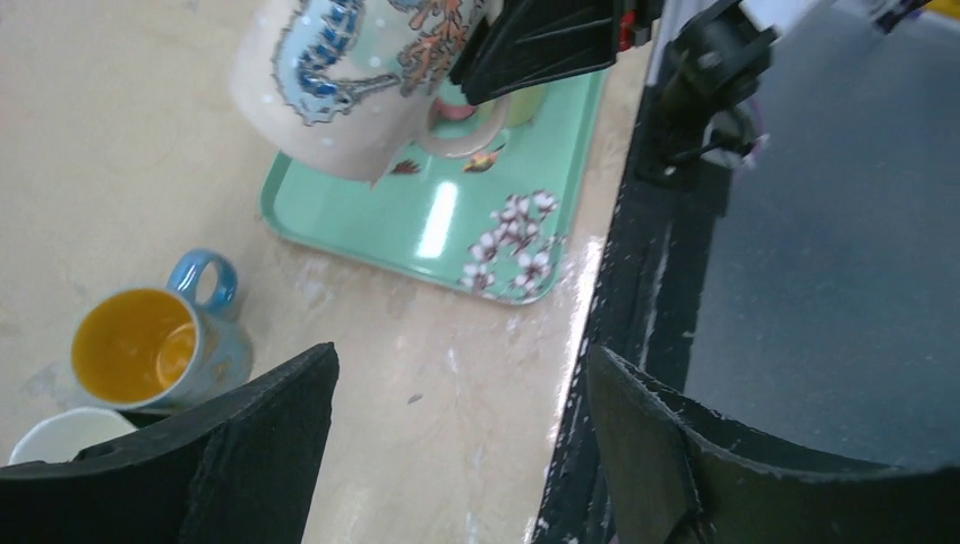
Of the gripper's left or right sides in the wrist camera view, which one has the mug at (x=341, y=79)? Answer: left
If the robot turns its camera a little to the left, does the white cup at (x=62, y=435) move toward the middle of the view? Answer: yes
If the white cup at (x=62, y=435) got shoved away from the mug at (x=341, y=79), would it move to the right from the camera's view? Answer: no
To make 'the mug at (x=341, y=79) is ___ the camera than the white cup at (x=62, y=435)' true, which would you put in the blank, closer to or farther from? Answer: closer to
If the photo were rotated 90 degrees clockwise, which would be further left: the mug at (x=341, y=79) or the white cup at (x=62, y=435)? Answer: the white cup
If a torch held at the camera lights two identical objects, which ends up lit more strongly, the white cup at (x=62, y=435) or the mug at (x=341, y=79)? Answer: the mug
